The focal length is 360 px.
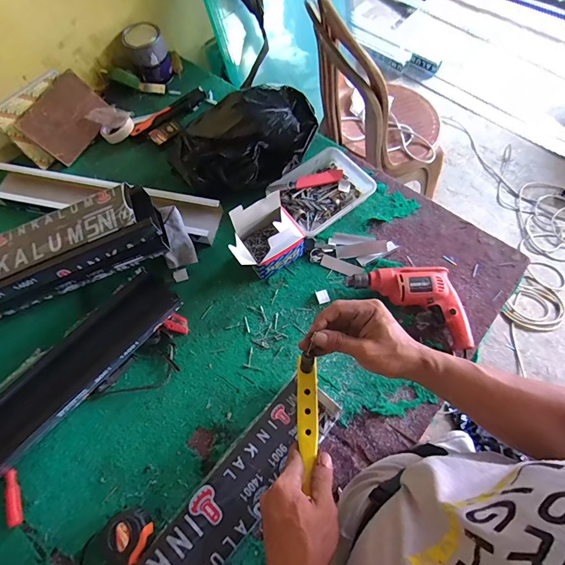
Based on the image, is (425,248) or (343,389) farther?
(425,248)

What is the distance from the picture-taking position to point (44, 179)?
3.001 ft

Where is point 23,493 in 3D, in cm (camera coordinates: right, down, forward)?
(-45.9, 37.5, 63.8)

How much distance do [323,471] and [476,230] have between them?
688mm

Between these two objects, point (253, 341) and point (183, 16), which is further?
point (183, 16)

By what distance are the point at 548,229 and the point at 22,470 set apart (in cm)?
199.0

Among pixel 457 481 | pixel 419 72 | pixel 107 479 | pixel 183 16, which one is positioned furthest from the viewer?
pixel 419 72

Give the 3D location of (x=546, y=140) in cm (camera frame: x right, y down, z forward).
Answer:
(134.6, -72.5, 183.5)

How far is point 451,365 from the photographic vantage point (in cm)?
41.2

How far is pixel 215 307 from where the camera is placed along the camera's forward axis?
77.9 centimetres

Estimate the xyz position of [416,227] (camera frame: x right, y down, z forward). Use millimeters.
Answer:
(320, -131, 856)

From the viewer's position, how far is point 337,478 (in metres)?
0.64

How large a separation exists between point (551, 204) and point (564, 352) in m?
0.71

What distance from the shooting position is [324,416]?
0.62 m

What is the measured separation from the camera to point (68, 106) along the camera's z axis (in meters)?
0.94

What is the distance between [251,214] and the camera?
74.1 cm

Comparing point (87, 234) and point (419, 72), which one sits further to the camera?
point (419, 72)

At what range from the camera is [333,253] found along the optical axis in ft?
2.68

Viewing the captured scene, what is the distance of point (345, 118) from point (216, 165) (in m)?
0.65

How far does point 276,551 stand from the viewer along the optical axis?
349mm

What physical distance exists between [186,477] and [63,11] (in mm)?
1133

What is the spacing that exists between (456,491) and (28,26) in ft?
4.02

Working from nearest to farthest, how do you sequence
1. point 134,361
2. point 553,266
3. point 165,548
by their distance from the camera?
point 165,548 < point 134,361 < point 553,266
